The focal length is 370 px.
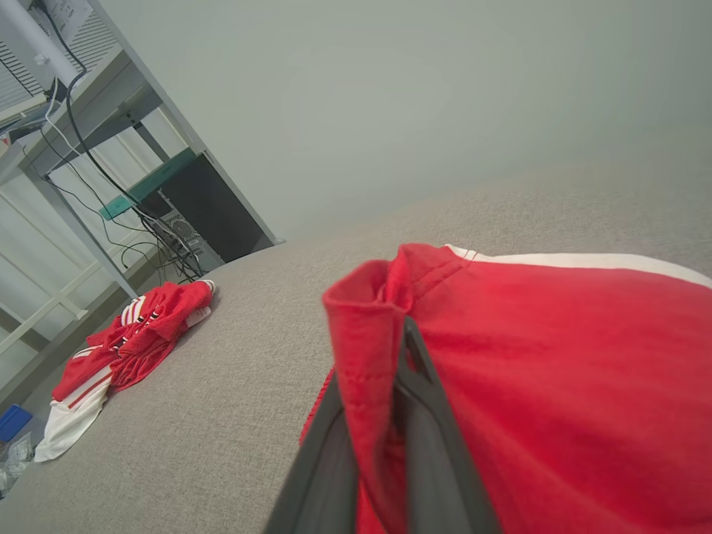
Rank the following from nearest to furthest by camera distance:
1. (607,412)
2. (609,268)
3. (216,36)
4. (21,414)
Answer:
1. (607,412)
2. (609,268)
3. (216,36)
4. (21,414)

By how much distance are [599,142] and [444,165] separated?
25.3 cm

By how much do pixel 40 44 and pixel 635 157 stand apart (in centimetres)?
122.9

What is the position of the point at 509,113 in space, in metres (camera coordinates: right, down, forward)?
(0.248, -0.249, 0.597)

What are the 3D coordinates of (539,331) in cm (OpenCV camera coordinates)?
(8.1, 2.9, 15.6)

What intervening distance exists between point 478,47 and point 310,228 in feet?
1.712

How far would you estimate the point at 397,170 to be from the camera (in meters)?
0.735

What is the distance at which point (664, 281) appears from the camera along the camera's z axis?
0.159 metres

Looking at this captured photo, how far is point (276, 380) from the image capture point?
0.280 meters

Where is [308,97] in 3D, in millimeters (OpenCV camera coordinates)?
(-87, -311, 707)

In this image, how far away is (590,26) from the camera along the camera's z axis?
0.491 m

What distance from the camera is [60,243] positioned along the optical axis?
2.042m

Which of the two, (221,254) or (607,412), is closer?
(607,412)

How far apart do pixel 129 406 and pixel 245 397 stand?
0.610 ft

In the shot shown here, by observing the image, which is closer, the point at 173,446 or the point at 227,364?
the point at 173,446

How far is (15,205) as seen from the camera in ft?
6.223

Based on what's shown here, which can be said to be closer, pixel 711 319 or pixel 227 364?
pixel 711 319

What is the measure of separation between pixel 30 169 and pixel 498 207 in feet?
5.018

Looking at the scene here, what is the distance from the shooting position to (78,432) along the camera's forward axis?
1.317 feet

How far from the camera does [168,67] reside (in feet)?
2.524

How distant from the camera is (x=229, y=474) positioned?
0.235 metres

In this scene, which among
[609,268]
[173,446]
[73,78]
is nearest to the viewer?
[609,268]

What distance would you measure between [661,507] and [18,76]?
2.877m
